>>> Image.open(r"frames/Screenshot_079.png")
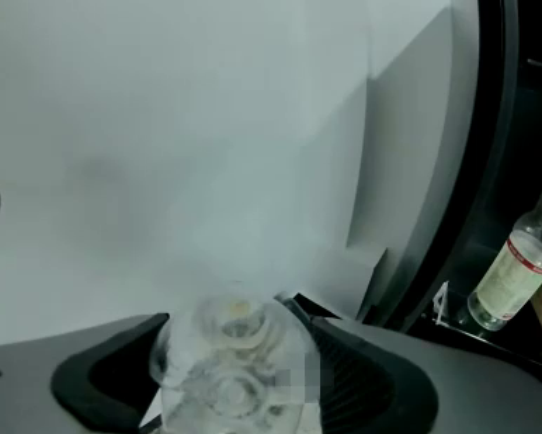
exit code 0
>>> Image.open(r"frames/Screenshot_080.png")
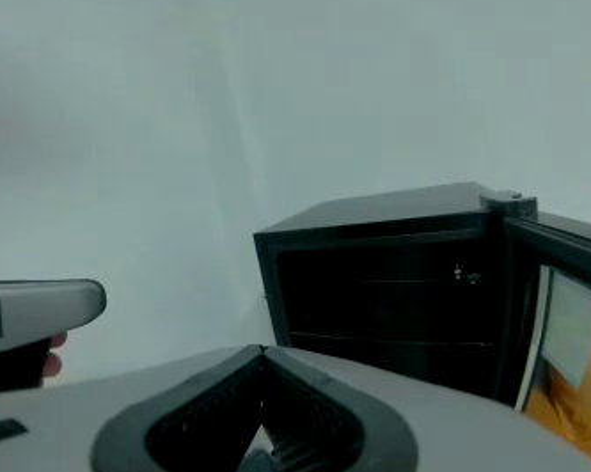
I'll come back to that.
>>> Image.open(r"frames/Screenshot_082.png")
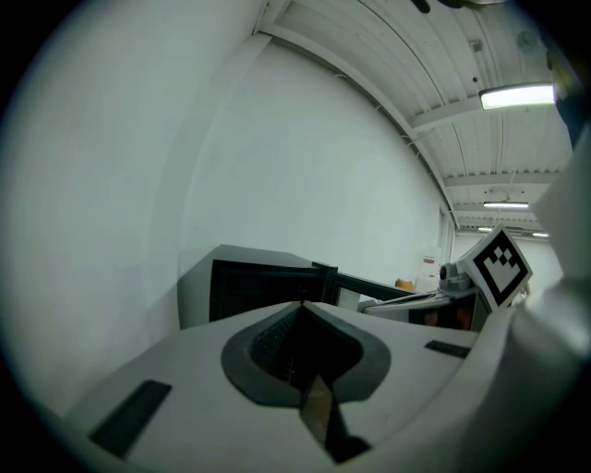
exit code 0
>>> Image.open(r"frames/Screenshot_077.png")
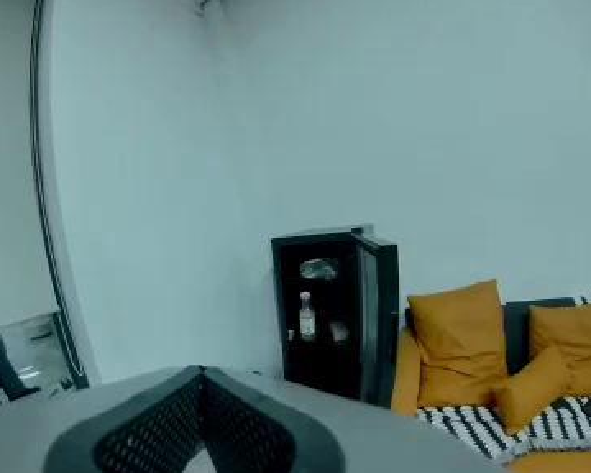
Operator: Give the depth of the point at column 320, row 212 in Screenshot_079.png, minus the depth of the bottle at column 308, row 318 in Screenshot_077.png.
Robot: -0.405 m
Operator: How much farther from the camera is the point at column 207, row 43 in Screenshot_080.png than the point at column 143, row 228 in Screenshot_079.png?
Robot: 0.394 m
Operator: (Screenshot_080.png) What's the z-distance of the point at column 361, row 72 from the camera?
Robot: 0.592 m
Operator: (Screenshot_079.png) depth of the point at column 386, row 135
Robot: 0.491 m
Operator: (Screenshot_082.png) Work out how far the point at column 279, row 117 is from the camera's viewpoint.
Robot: 0.695 m
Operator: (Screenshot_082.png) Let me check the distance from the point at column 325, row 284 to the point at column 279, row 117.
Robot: 0.939 m
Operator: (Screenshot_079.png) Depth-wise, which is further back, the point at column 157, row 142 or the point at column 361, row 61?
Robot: The point at column 361, row 61
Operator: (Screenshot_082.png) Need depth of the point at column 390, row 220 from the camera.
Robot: 1.251 m
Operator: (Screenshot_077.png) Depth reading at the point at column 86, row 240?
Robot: 0.601 m
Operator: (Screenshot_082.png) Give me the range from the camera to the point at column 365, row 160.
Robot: 1.042 m
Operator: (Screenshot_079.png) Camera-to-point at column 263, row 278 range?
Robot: 0.638 m
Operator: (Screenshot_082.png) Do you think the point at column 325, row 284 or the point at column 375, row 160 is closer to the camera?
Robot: The point at column 325, row 284
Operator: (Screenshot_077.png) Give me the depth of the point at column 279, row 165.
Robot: 1.360 m
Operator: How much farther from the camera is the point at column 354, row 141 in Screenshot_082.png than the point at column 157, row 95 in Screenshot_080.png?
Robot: 0.335 m
